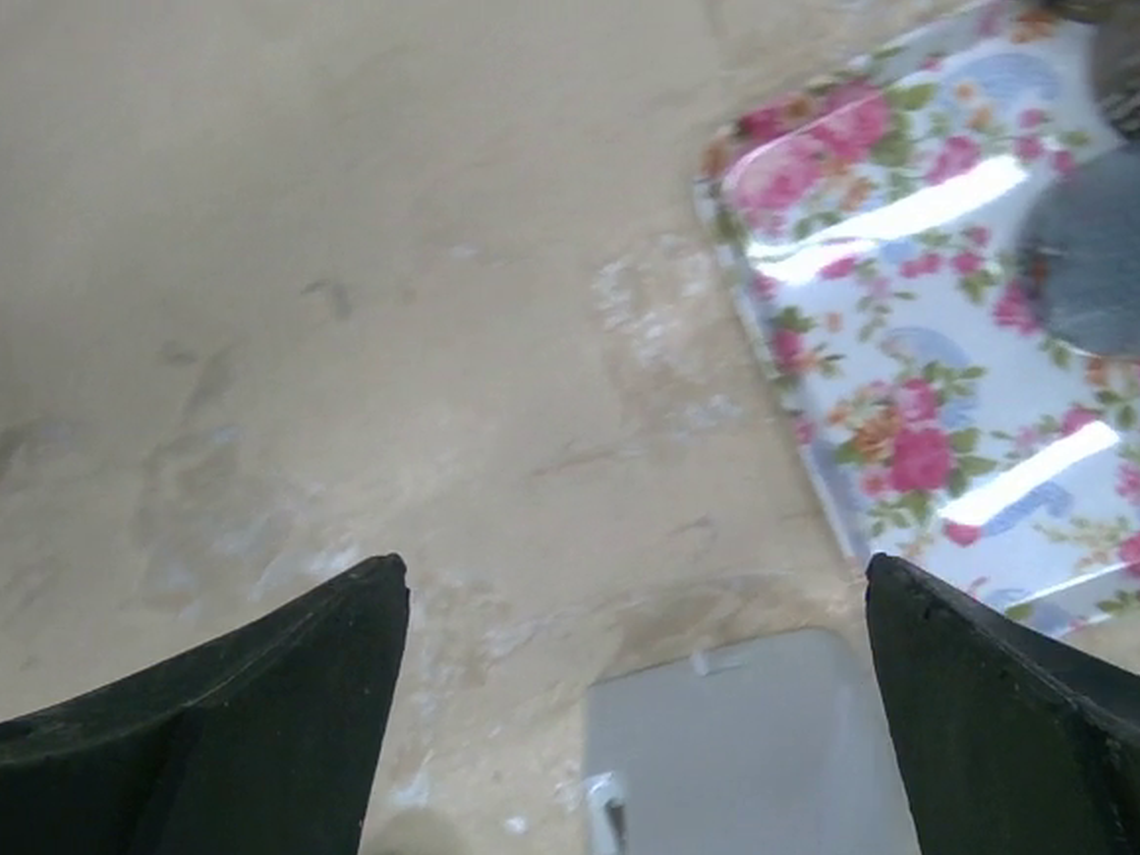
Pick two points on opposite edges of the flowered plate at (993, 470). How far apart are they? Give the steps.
Actual size ≈ 21.6 cm
Opposite edges: (871, 53), (1072, 628)
Apparent size = √((1072 − 871)² + (628 − 53)²) = 609 px
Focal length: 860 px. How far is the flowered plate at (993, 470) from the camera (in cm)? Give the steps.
Distance = focal length × actual size ÷ apparent size = 860 × 21.6 ÷ 609 = 30.5 cm
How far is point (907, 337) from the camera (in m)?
0.306
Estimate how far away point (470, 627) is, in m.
0.347
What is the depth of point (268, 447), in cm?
34.3
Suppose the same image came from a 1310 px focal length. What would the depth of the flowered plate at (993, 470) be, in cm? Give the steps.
Distance = focal length × actual size ÷ apparent size = 1310 × 21.6 ÷ 609 = 46.5 cm
